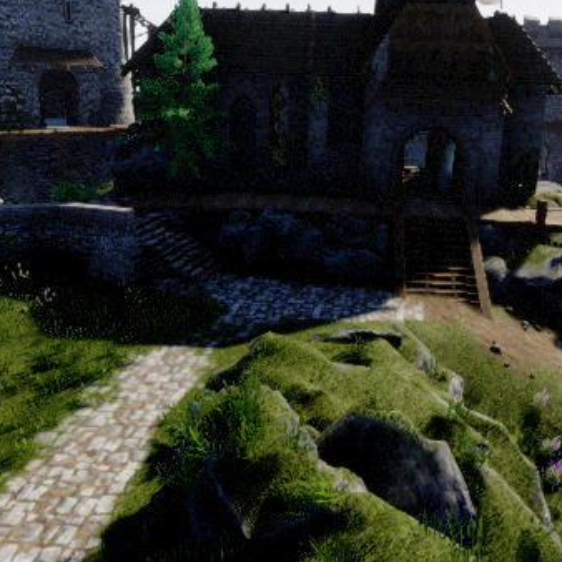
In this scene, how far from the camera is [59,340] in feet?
54.7

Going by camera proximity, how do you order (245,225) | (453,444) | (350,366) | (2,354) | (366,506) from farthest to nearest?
(245,225) > (2,354) > (350,366) > (453,444) > (366,506)

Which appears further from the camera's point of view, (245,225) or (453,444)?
(245,225)

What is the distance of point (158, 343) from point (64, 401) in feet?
11.0

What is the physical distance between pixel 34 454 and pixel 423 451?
7.39 metres

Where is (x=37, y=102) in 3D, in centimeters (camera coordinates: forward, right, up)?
(3833, -1719, 1297)

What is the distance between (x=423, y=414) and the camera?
39.7 ft

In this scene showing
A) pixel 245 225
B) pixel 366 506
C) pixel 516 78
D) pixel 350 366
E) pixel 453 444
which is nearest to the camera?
pixel 366 506

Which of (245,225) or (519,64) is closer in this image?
(245,225)

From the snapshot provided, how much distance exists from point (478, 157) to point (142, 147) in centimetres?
1563

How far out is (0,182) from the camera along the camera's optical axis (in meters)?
38.2

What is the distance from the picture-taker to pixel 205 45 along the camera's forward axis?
23229 mm

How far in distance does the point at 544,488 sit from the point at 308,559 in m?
9.05

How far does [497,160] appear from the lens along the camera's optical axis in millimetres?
23091

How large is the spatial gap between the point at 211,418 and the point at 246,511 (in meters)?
1.71

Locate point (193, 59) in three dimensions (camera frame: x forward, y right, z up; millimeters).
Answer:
(23706, -3986, 10295)

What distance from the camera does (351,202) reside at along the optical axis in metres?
24.6

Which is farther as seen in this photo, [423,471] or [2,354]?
[2,354]

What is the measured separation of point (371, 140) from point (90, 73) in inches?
1031

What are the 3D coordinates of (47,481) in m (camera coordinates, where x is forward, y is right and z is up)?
(10.70, -4.05, -3.41)

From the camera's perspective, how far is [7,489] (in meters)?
10.5

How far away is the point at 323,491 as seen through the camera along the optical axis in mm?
7904

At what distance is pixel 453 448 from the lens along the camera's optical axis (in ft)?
37.5
